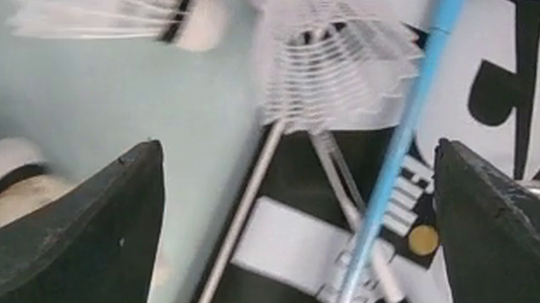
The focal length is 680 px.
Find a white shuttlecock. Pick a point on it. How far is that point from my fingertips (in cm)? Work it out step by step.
Where the fingertips would meet: pixel (298, 161), depth ≈ 14.9 cm
White shuttlecock: pixel (333, 54), depth ≈ 27.6 cm
Ahead = object depth - fingertip depth = 27.6 - 14.9 = 12.7 cm
Right of the fingertips ≈ 1.2 cm
Down from the fingertips ≈ -2.8 cm
Total distance = √(ahead² + right² + down²) = √(12.7² + 1.2² + (-2.8)²) = 13.1 cm
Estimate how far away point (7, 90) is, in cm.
28.3
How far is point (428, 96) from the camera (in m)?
0.274
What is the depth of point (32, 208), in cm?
25.5
